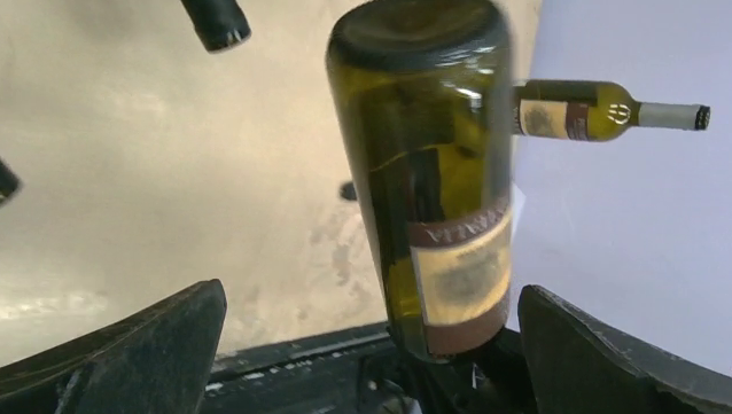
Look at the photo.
Query: Which one's nearer, the spot at pixel (718, 317) or the spot at pixel (69, 143)?
Result: The spot at pixel (69, 143)
Query: What depth does the camera see the spot at pixel (717, 303) at in inches?
Result: 26.8 inches
Query: Which is closer to where the photo was taken from, the spot at pixel (103, 90) or the spot at pixel (466, 15)?
Result: The spot at pixel (466, 15)
Query: depth of the spot at pixel (132, 181)
Give it in inches.
Result: 14.0 inches
Query: What distance is the spot at pixel (383, 258) from the camera at in inches?
Result: 9.6 inches
